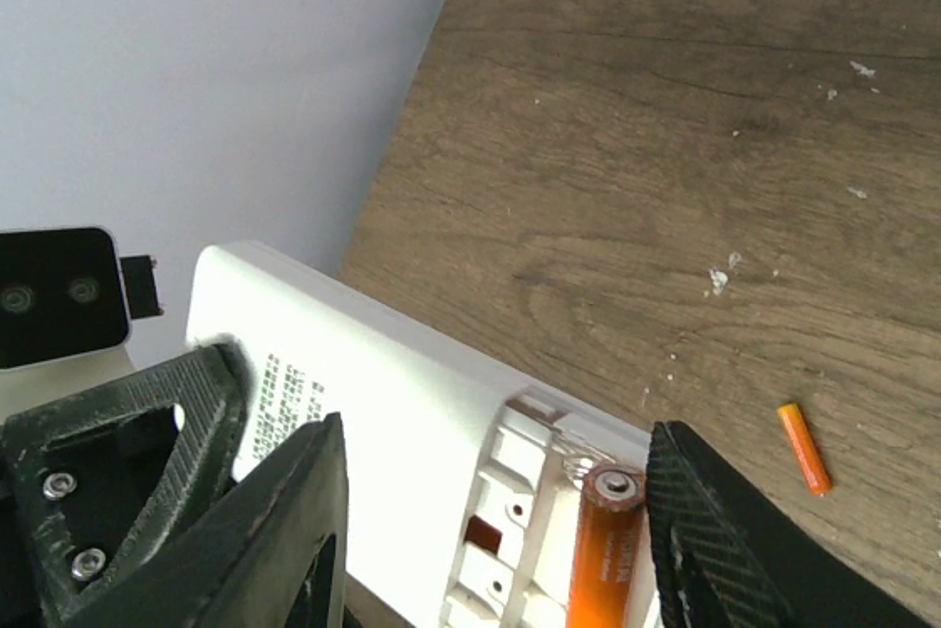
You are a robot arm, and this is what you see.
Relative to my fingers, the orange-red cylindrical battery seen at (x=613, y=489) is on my right.
